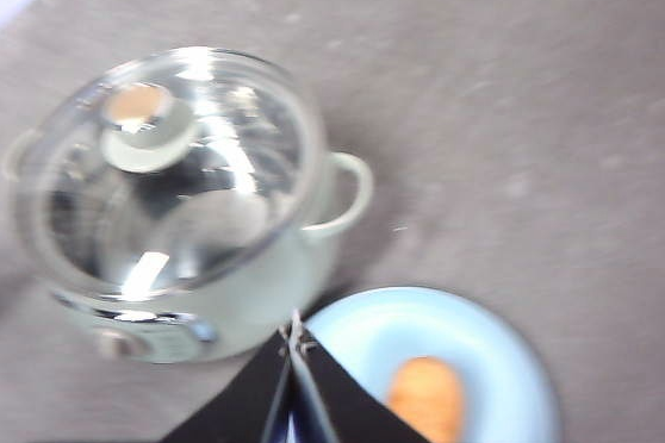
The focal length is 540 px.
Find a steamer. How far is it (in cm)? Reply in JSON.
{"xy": [182, 204], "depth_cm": 53.3}
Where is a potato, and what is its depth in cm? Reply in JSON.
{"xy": [429, 398], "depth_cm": 35.6}
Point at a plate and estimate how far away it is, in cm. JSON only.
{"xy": [498, 364], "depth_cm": 40.7}
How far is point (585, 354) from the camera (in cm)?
41.0
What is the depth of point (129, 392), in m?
0.457
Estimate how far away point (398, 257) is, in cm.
48.2
